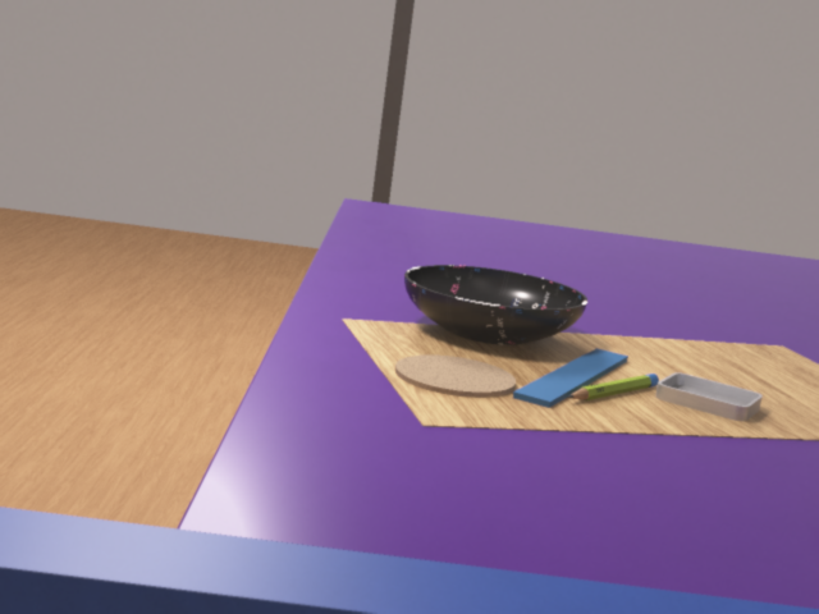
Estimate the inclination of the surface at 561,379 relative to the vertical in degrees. 90
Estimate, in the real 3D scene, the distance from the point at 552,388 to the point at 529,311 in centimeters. 9.3
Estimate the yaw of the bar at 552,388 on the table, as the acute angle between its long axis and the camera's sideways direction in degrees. 62
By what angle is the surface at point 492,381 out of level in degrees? 0
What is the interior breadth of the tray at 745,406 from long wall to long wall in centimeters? 4.7
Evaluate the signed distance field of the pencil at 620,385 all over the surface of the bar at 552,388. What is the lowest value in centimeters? 0.5
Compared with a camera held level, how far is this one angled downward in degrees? 13
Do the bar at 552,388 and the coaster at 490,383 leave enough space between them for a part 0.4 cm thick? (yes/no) yes
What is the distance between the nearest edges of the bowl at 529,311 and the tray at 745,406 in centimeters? 9.4
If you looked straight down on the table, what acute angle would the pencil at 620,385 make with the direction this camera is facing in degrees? 44
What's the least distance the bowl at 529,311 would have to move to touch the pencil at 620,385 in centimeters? 8.1
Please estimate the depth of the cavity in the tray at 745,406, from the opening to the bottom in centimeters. 0.9
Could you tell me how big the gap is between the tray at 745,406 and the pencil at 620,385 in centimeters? 0.6
